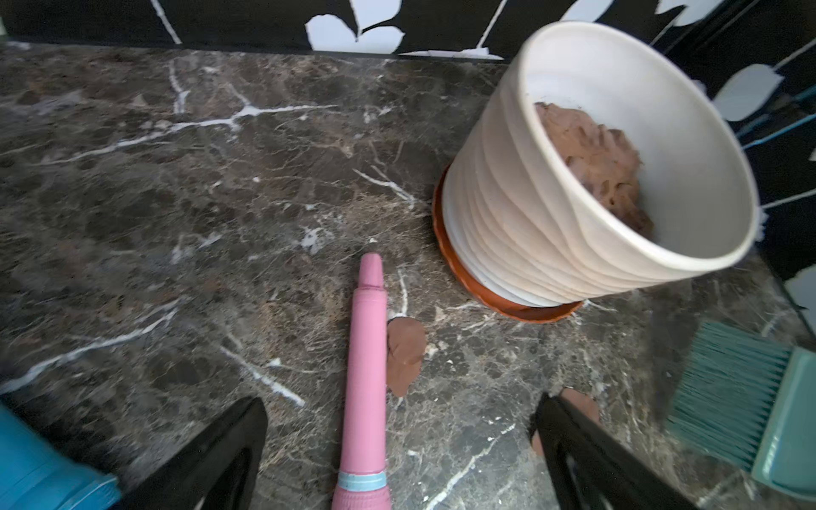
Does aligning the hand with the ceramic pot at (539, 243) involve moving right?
Yes

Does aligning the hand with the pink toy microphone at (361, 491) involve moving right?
No

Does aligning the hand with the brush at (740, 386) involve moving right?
Yes

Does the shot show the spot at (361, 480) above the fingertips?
No.

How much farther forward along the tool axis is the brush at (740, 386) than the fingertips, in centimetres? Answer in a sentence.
The forward distance from the fingertips along the approach axis to the brush at (740, 386) is 13.1 cm.

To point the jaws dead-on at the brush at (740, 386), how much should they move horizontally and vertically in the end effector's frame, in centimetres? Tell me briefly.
Shift 33.7 cm right and 15.6 cm down.

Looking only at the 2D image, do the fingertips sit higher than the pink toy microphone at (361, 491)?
Yes.

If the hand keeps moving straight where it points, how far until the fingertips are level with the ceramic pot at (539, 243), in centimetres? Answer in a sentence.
Only counting the approach direction, the ceramic pot at (539, 243) is forward of the fingertip plane by 12.1 cm.

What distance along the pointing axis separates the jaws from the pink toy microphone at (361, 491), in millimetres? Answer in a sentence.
The gripper's remaining advance to be level with the pink toy microphone at (361, 491) is 44 mm.

